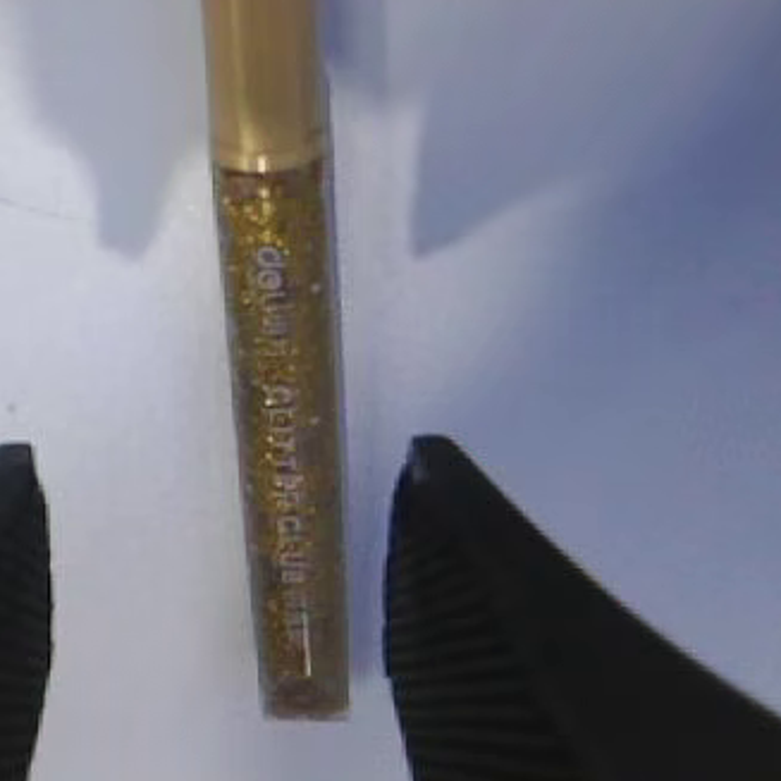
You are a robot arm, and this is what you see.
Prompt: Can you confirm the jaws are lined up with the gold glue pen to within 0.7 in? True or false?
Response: True

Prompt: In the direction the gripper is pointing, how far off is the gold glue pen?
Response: 1.1 in

